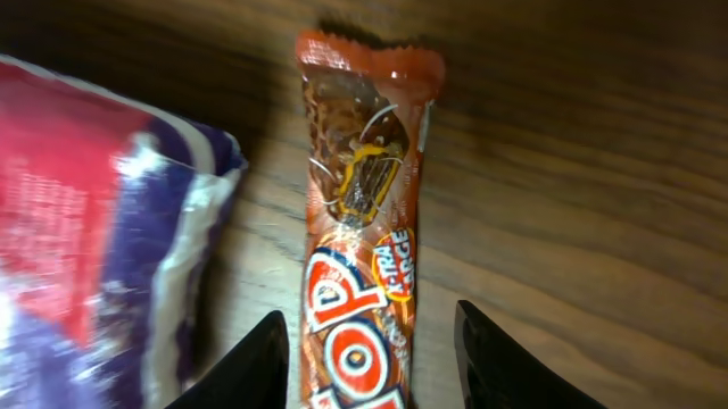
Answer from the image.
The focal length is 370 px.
If the picture were mirrored top-to-bottom, would the brown wrapper at [370, 89] then sit nearer the top edge than the purple-red pack at [120, 172]? no
If I want to set a napkin beside the brown wrapper at [370, 89] on the side facing the purple-red pack at [120, 172], which side of the brown wrapper at [370, 89] is that in the image, left or right? left
If a crop box centered on the brown wrapper at [370, 89] were slid until it was centered on the purple-red pack at [120, 172], would it slide left or right? left
